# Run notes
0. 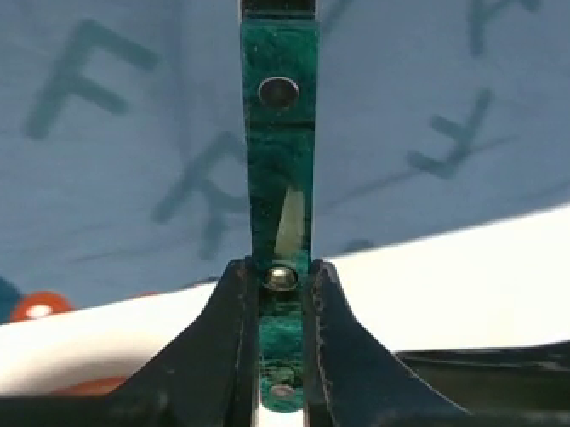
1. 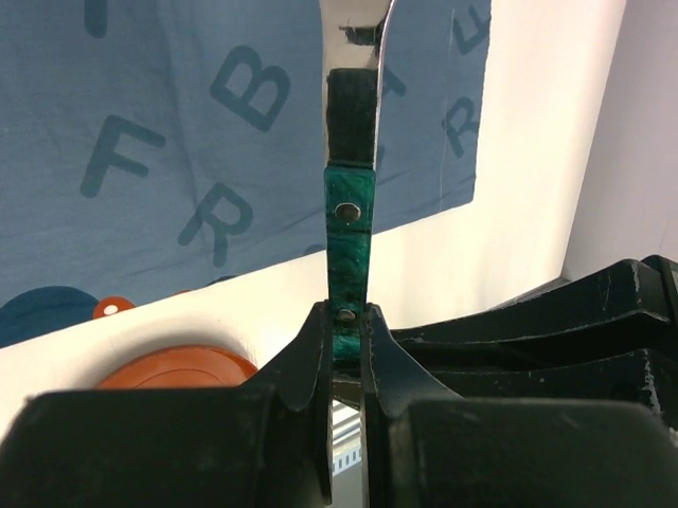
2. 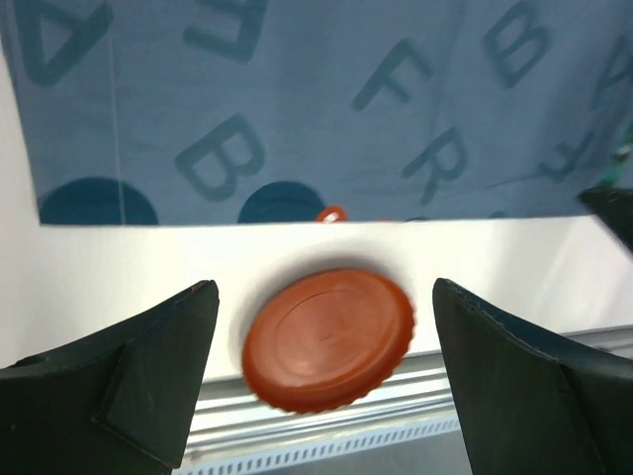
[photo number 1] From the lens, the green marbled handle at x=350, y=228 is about 109 millimeters away.
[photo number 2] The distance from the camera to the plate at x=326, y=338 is 381 millimeters.
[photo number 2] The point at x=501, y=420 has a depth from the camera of 90 millimeters.
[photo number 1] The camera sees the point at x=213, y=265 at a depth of 338 millimeters.
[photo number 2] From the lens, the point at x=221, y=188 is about 277 millimeters away.
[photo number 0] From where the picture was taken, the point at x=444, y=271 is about 423 millimeters away.
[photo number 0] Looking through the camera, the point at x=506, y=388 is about 160 millimeters away.
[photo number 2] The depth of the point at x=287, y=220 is 304 millimeters.
